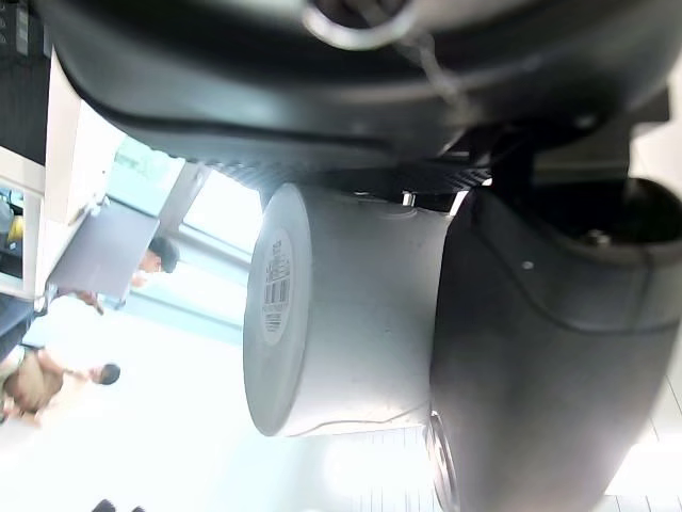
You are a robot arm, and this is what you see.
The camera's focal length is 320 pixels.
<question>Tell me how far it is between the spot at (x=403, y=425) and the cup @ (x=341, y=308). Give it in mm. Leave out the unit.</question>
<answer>33</answer>
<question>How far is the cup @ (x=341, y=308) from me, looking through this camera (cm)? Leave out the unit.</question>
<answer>6.7</answer>
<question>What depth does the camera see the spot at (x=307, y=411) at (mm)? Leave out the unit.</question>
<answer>68</answer>
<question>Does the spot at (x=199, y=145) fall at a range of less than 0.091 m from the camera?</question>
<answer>yes</answer>
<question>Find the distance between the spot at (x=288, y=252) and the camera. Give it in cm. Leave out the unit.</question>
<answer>7.7</answer>
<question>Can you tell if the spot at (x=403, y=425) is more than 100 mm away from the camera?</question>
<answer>no</answer>
